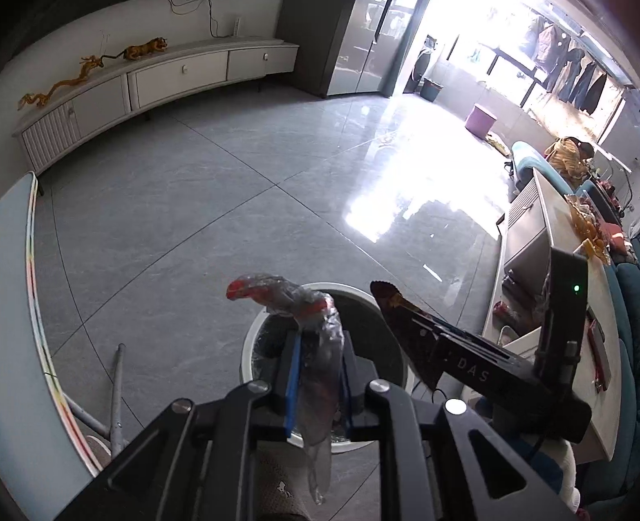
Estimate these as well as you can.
I want the depth gap: how far behind the spot at pixel [316, 379] is the spot at pixel [180, 115]?
993 mm

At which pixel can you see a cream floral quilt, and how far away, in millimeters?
Cream floral quilt not found

Has the white trash bin got more than 480 mm of space between it and the camera? Answer yes or no.
No

How far is it from the spot at pixel [360, 346] over to the spot at pixel [130, 355]?
548 mm

